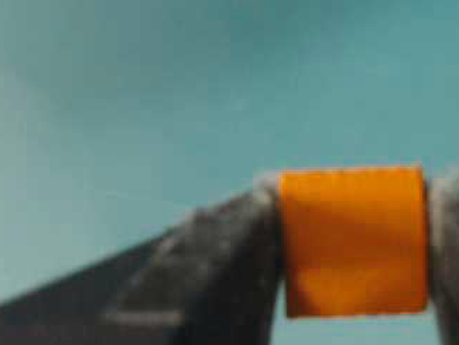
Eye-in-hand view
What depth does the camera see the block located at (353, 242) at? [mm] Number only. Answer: 142
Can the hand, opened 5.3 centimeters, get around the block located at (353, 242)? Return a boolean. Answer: True
